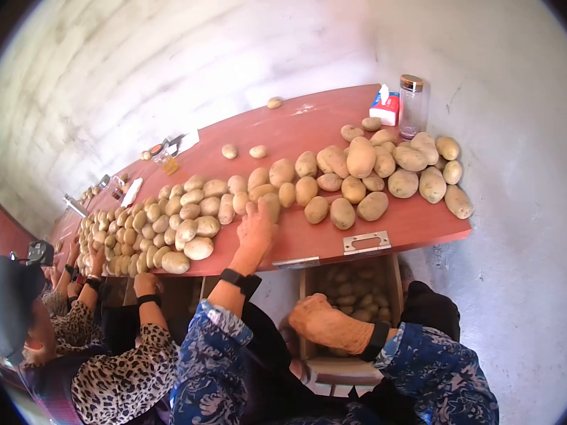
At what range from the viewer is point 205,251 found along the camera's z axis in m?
0.510

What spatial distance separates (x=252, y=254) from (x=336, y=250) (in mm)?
179

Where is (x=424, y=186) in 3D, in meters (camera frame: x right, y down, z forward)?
(0.319, -0.062, 0.418)

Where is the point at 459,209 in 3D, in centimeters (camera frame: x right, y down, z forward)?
(38.6, -1.0, 36.5)

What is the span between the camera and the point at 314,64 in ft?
2.460

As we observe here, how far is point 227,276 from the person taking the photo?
1.133ft

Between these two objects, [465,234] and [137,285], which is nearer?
[465,234]

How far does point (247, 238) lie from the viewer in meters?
0.404

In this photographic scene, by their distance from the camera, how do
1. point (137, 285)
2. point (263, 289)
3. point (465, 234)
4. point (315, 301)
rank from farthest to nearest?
point (263, 289) > point (137, 285) > point (465, 234) > point (315, 301)

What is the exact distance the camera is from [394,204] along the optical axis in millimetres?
456

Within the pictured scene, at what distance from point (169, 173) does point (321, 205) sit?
66.9cm

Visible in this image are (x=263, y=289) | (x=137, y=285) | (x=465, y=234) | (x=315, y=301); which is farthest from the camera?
(x=263, y=289)

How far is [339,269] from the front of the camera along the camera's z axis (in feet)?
2.737

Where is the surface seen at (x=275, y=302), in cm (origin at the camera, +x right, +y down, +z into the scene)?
(-3.6, 36.2, 83.0)

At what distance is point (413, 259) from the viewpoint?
742 millimetres

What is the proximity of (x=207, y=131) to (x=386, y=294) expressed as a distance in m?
1.024

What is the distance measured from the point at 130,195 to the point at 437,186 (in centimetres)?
115.0

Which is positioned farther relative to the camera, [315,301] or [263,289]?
[263,289]

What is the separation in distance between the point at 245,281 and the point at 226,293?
96 millimetres

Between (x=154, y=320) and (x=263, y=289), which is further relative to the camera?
(x=263, y=289)

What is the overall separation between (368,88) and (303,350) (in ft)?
3.279

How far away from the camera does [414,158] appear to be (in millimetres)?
392

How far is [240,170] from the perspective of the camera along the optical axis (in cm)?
67.7
